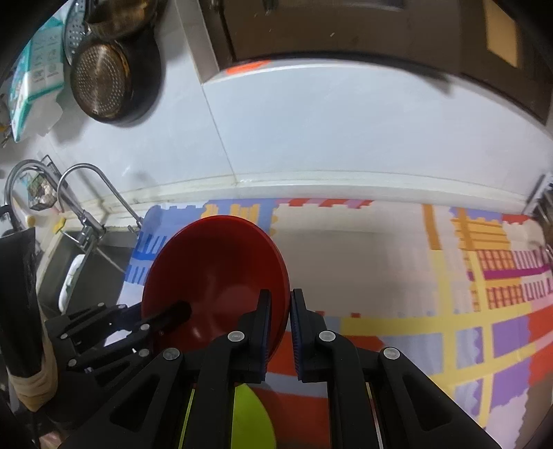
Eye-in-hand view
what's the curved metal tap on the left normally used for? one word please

washing

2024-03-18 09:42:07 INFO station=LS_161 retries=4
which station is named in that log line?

LS_161

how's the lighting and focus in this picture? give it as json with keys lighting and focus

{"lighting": "soft and fairly even", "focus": "mostly sharp"}

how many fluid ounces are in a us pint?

16 fluid ounces

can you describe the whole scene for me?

a black gripper is holding a dark red, round-rimmed object over a counter covered with a colourful checked pattern. there's a sink with a curved tap on the left and pans hanging above it. behind the counter is a plain white wall, with something lime green at the bottom of the view.

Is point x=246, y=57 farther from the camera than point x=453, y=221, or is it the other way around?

point x=453, y=221

